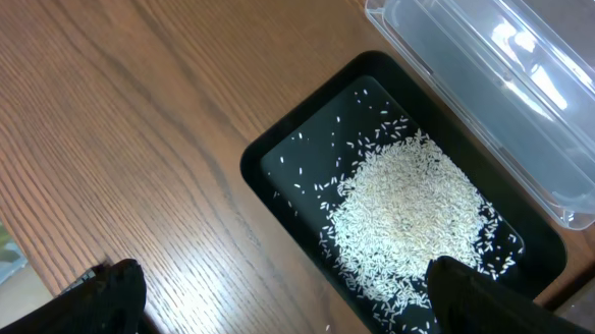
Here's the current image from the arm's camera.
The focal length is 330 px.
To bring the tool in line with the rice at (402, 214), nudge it right.
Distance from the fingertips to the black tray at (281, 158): 25.6 centimetres.
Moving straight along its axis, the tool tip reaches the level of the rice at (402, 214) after 20.8 centimetres.
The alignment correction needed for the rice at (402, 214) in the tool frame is 12.2 centimetres right and 12.8 centimetres down.
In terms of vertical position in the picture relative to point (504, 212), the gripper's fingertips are further down.
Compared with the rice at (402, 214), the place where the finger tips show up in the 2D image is lower.
